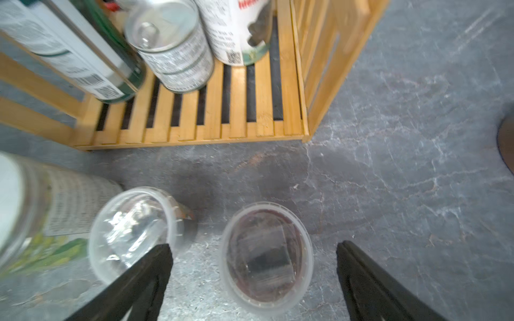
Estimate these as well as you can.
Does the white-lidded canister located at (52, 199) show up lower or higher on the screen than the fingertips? The white-lidded canister located at (52, 199) is higher in the photo.
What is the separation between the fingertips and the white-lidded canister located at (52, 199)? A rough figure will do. The gap is 157 mm.
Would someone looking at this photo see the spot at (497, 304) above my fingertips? No.
